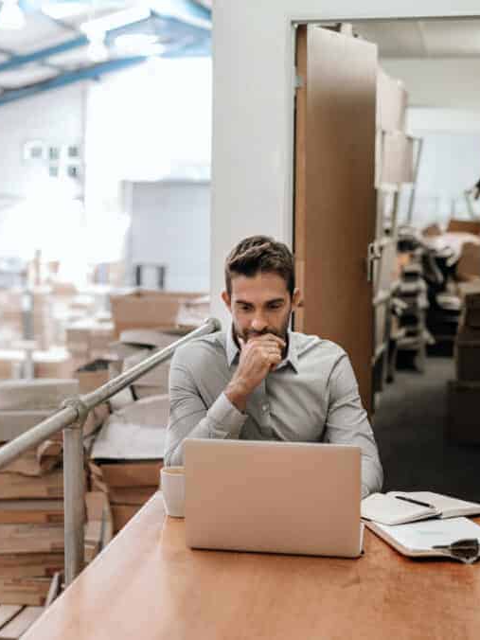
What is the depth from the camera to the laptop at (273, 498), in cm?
208.8
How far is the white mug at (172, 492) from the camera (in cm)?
238.3
